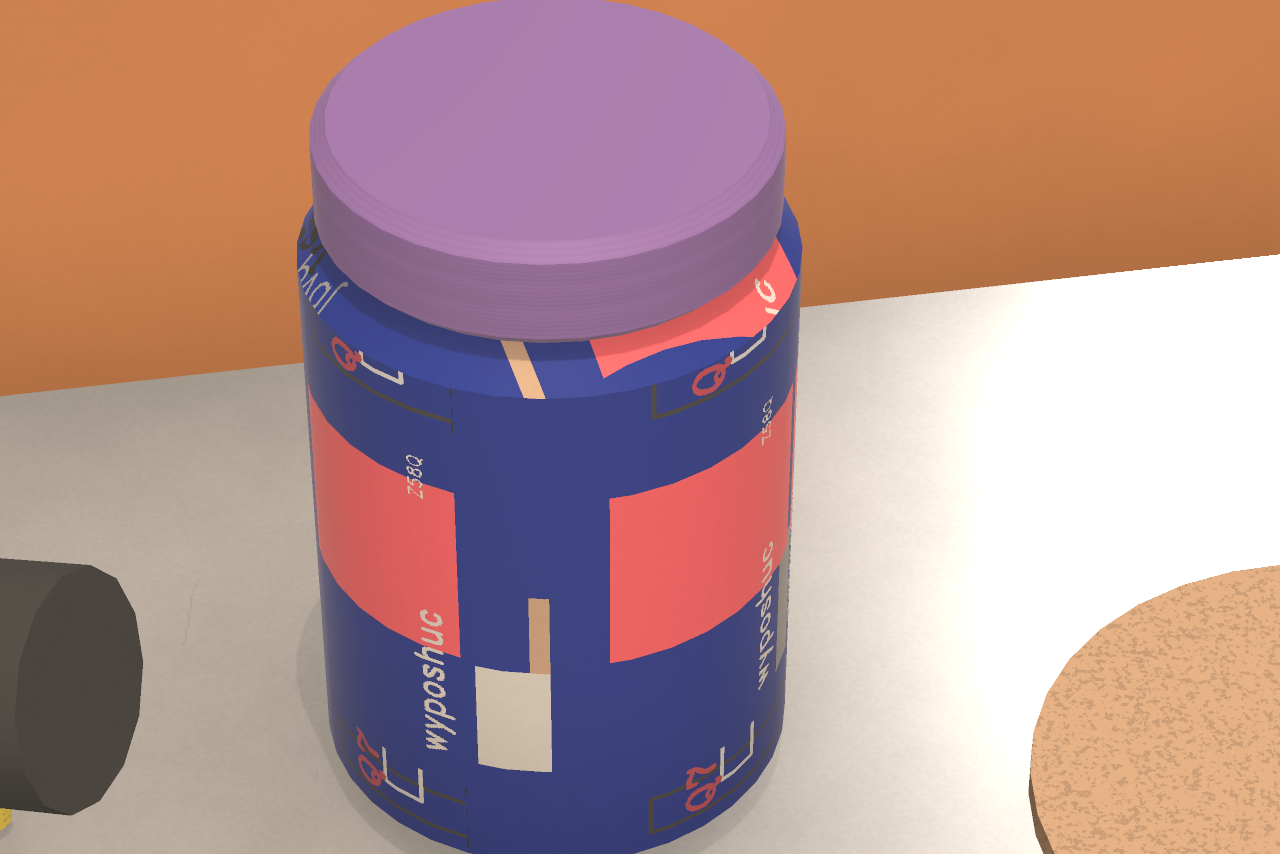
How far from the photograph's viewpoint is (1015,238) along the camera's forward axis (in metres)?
0.58

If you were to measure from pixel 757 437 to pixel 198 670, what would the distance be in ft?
0.36

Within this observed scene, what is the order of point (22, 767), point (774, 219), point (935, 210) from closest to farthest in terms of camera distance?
point (22, 767), point (774, 219), point (935, 210)

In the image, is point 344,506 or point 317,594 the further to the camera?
point 317,594

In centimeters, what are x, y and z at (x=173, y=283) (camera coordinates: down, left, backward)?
(-2.3, 7.4, -55.4)

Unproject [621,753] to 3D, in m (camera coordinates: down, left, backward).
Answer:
(0.043, 0.002, -0.460)

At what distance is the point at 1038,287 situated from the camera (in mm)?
585

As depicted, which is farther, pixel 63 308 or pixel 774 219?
pixel 63 308

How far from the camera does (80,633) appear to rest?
30.6cm

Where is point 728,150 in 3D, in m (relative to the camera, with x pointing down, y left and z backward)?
(-0.034, -0.011, -0.428)

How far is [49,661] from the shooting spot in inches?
11.86

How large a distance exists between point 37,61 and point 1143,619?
0.605 ft

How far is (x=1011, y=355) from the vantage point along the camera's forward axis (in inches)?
22.44

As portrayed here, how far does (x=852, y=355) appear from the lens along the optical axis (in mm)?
570

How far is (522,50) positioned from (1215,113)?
167 millimetres

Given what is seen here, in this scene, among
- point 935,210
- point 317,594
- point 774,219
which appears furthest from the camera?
point 935,210

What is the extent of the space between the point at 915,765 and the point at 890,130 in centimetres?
11.7

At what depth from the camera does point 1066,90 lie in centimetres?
56.3

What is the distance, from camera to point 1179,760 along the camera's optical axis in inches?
19.26

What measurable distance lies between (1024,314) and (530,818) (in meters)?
0.15

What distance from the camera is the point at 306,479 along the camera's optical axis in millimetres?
544

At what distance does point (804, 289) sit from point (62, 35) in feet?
0.43

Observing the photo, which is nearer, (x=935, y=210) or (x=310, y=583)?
(x=310, y=583)
